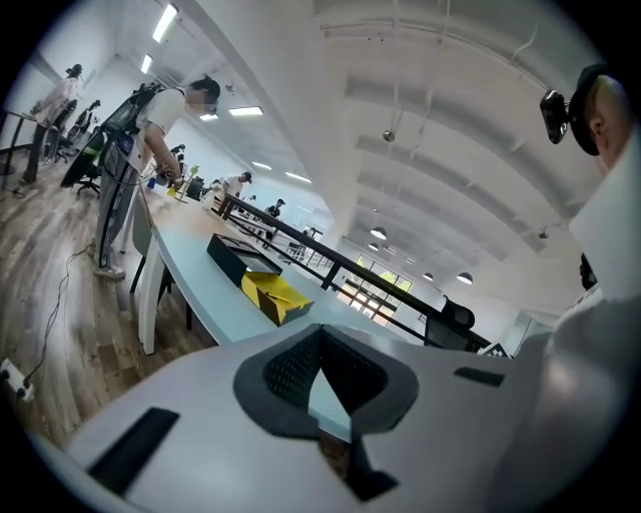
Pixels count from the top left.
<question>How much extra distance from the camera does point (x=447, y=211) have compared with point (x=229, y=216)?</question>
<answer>about 6 ft</answer>
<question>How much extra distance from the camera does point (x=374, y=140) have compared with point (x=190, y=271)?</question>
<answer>about 8 ft</answer>
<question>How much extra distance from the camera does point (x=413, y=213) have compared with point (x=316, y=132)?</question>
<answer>about 7 ft</answer>
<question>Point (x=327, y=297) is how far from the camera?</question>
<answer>about 3 ft</answer>
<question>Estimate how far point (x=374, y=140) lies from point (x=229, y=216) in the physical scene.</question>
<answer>about 11 ft</answer>
